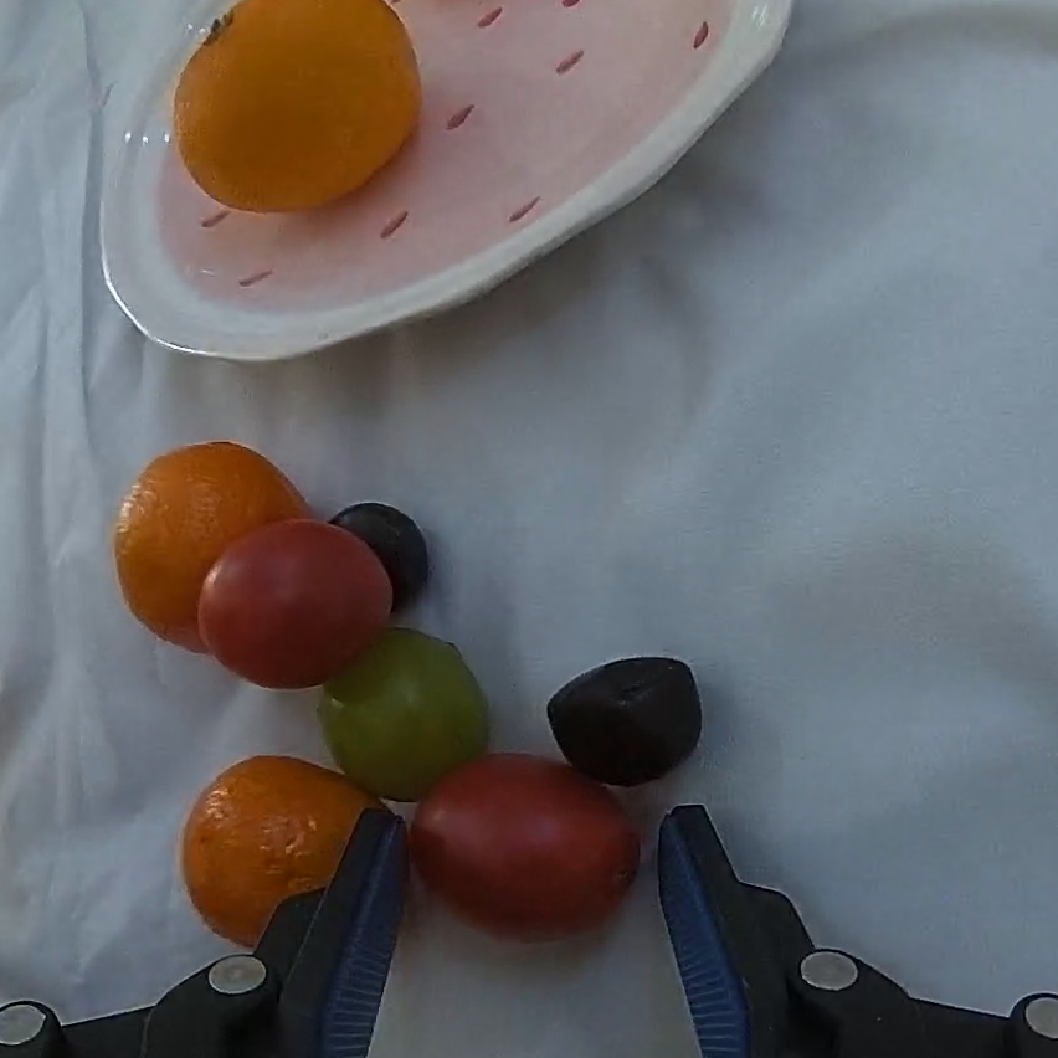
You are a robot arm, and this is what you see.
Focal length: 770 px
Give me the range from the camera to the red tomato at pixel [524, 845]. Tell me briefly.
The camera is separated from the red tomato at pixel [524, 845] by 114 mm.

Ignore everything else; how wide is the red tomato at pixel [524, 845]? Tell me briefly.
The physical width of the red tomato at pixel [524, 845] comes out to 36 mm.

